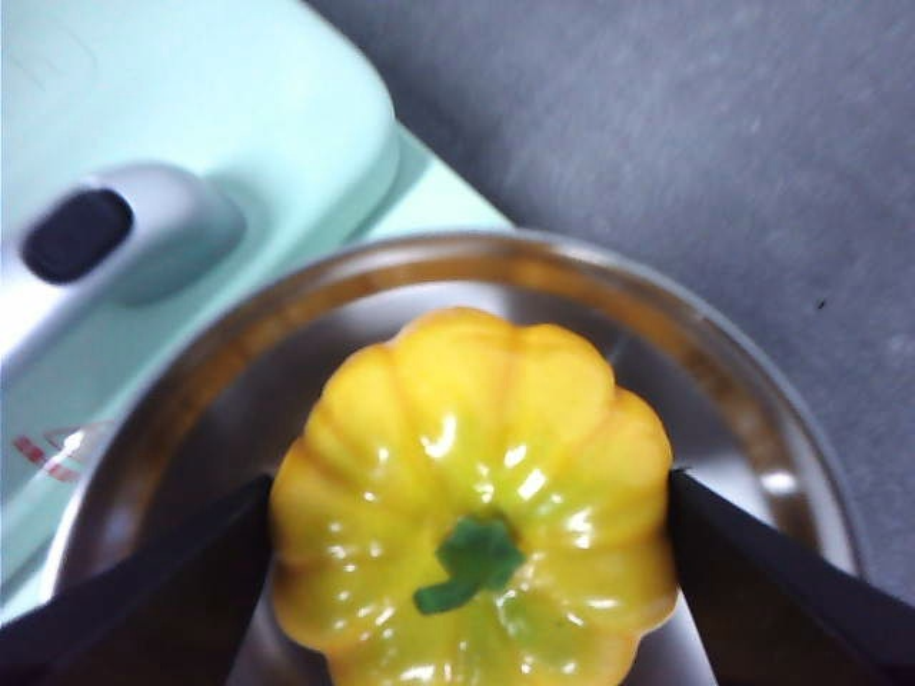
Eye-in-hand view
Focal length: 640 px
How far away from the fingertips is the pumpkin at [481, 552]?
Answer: Distance is 17 millimeters.
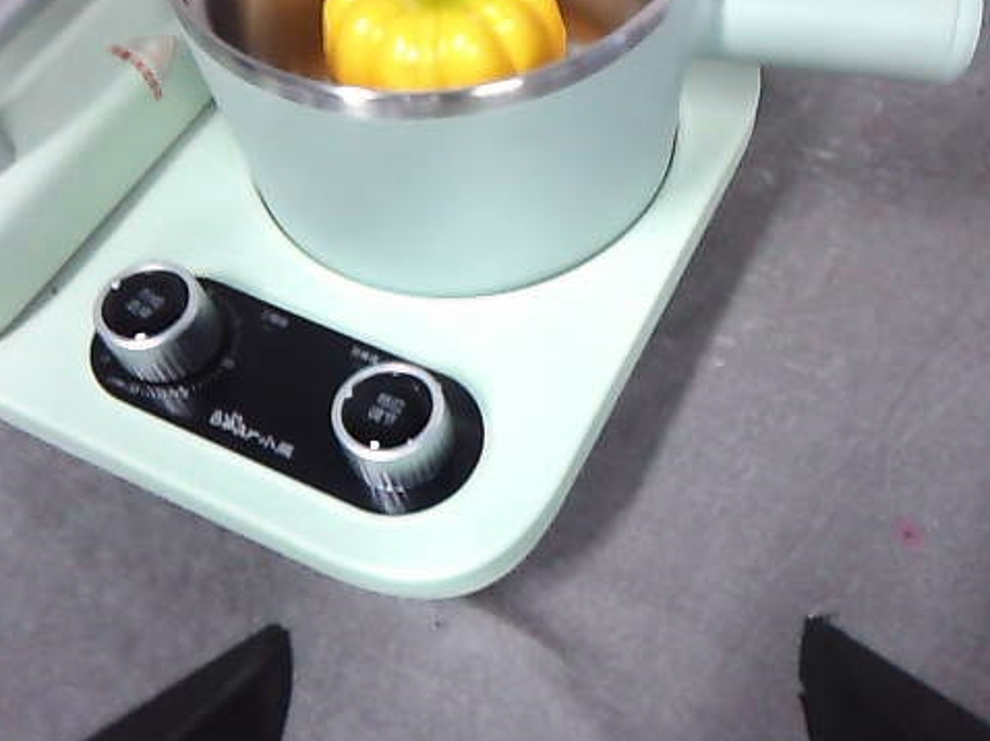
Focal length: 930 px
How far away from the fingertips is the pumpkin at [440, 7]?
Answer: Distance is 245 millimeters.
